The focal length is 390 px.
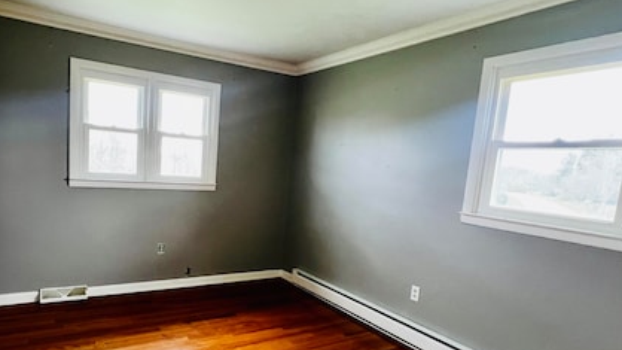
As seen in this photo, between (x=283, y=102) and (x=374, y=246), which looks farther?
(x=283, y=102)

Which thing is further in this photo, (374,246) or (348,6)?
(374,246)

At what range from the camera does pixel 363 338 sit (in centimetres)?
311

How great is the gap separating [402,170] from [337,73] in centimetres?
127

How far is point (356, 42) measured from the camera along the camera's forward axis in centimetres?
359

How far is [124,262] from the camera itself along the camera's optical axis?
338cm

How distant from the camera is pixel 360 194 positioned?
369 centimetres

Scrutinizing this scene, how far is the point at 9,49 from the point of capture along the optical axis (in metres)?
2.79

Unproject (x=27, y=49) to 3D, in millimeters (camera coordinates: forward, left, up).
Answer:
(2865, 2269, 1003)

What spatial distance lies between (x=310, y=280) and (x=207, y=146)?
1.77 m

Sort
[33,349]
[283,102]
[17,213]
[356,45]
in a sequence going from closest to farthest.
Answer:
[33,349] → [17,213] → [356,45] → [283,102]

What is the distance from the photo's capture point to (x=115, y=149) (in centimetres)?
331

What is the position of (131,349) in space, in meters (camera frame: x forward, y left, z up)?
(2.43, 1.25, -1.22)

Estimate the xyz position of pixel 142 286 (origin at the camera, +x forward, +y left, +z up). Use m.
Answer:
(3.50, 1.66, -1.09)

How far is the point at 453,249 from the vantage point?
296 cm

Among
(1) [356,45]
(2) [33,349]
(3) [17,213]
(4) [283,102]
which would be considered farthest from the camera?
(4) [283,102]

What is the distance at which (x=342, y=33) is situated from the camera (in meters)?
3.36

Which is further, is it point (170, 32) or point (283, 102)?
point (283, 102)

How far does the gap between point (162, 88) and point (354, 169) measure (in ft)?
6.41

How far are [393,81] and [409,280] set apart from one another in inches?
64.8

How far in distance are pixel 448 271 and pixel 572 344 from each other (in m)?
0.80

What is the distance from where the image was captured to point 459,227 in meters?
2.94

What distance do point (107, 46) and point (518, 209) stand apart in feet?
11.1
